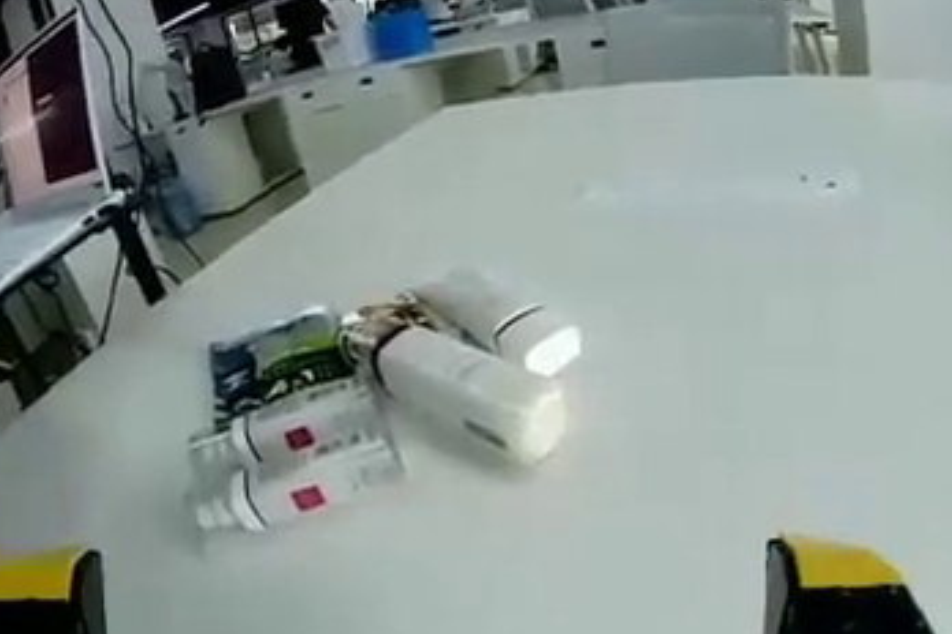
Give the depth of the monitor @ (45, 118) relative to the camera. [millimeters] I'd say 606 mm.
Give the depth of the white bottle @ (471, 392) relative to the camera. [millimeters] I'd say 291 mm.
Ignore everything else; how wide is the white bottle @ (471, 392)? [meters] roughly 0.044 m
